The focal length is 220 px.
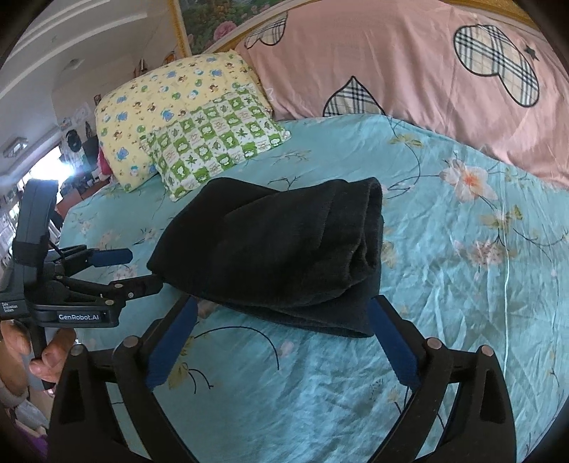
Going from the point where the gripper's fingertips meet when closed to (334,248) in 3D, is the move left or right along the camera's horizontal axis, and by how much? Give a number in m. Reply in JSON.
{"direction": "right", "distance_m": 0.036}

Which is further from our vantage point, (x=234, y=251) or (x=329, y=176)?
(x=329, y=176)

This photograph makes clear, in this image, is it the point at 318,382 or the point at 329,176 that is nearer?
the point at 318,382

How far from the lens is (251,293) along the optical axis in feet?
0.541

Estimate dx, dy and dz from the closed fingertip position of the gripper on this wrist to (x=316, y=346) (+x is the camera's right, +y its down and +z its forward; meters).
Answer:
(0.027, 0.058, 0.035)

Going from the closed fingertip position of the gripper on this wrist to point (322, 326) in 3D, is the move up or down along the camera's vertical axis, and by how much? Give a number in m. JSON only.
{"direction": "down", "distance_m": 0.038}

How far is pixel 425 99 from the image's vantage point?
0.308 meters

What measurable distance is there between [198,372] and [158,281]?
9.2cm

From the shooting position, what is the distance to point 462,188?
9.80 inches

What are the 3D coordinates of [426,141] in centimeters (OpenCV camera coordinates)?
(28.5, -18.3, 33.8)

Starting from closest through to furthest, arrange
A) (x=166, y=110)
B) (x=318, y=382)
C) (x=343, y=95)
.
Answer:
(x=318, y=382) < (x=343, y=95) < (x=166, y=110)

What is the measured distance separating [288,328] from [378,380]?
9.2cm

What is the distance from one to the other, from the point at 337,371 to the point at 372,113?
50.3 cm

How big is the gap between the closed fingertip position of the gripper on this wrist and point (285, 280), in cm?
3.1

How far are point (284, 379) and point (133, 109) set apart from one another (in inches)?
27.66

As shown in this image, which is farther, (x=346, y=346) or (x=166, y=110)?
(x=166, y=110)

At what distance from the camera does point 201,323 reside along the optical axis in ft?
0.658

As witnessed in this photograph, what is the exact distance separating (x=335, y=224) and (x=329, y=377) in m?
0.121

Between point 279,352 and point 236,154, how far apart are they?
0.470 meters

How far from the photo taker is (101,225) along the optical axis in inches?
16.63

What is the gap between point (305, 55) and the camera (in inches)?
16.18

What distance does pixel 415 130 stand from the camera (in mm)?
360

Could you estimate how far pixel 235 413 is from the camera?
0.415 feet

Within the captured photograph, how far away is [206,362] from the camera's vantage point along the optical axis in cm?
16.6

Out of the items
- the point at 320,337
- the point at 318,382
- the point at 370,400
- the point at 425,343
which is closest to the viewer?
the point at 425,343

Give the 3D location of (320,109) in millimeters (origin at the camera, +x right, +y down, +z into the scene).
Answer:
(99, -330, 507)

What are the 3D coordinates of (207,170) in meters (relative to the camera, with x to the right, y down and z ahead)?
(-0.184, -0.153, 0.494)
